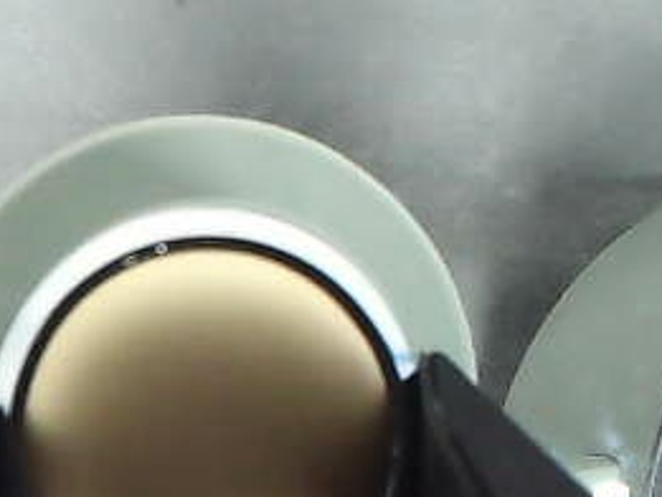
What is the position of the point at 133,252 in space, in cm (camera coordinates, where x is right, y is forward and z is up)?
(-2.0, 11.4, 0.0)

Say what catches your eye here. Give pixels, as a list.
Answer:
- glass lid (143, 21)

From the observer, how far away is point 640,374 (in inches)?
13.70

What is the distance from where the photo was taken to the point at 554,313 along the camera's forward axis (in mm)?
423

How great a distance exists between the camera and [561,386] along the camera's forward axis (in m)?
0.384

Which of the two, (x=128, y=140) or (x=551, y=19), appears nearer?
(x=128, y=140)

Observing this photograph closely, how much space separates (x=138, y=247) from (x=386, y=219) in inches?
1.48

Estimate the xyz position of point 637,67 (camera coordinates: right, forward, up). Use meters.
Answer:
(0.115, 0.441, 0.069)

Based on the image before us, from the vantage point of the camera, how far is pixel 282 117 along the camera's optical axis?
1.411ft

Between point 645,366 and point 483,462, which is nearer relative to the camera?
point 483,462

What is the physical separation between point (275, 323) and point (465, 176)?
12.91 inches

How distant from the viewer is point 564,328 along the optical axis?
411mm

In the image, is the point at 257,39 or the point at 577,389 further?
the point at 257,39

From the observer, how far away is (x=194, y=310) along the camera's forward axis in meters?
0.115

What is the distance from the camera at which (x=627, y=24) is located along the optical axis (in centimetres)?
44.3

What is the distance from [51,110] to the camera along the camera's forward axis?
16.44 inches

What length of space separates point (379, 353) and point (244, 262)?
0.054 feet
